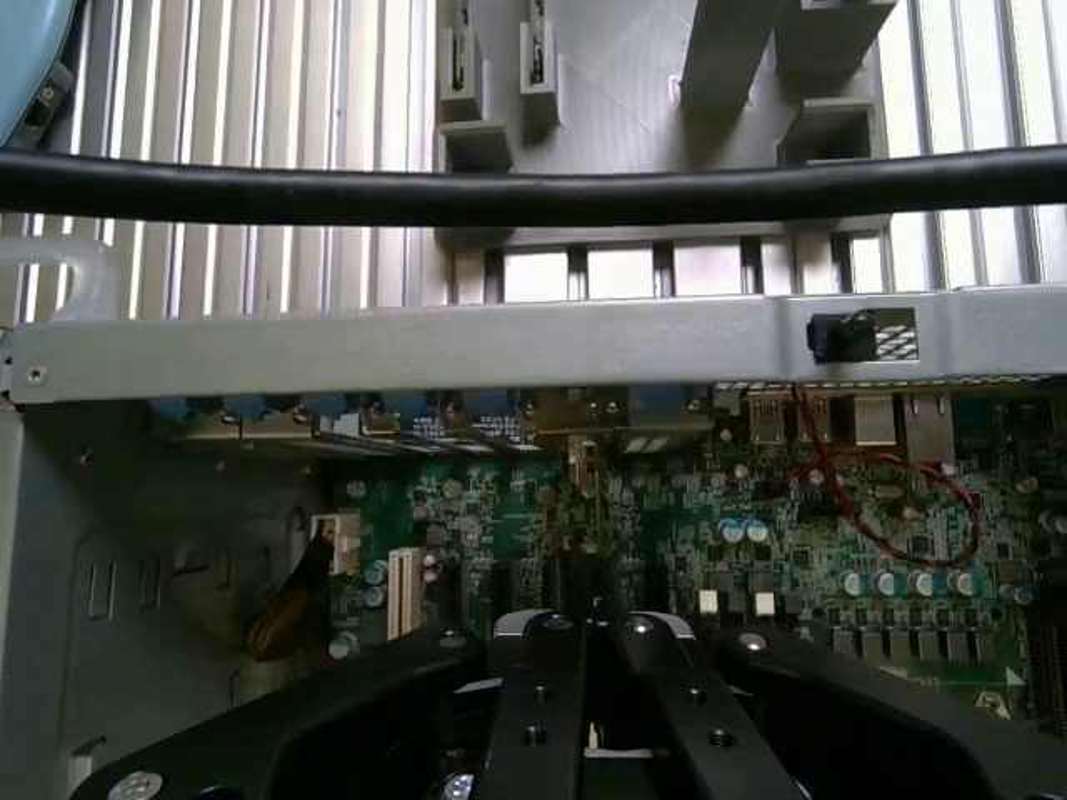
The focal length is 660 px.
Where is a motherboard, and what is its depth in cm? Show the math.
Pixel: (721, 529)
Edge pixels: (336, 493), (1039, 563)
Apparent size = sqrt((1039 - 336)^2 + (563 - 493)^2) = 706 px
Real size ≈ 28.3 cm
Distance from the camera = focal length * real size / apparent size = 660 * 28.3 / 706 = 26.5 cm
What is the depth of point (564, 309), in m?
0.125
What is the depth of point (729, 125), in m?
0.300
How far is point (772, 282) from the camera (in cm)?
29.6
